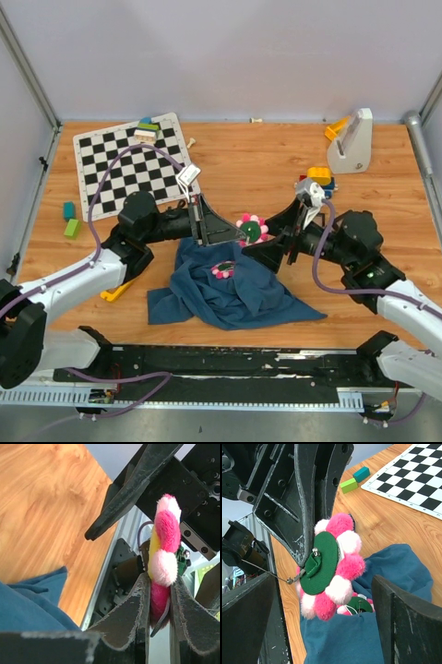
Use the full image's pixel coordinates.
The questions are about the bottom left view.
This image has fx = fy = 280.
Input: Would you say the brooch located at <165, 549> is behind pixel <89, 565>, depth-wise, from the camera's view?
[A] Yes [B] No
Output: B
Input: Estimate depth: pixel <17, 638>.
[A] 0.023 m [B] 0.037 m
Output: B
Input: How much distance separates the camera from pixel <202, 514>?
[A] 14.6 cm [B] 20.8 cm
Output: B
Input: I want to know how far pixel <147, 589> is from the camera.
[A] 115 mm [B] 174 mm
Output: A
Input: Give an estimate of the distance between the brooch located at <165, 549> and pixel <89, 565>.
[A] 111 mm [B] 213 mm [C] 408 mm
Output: C
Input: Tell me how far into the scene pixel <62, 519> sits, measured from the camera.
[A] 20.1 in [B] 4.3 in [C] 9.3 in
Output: A
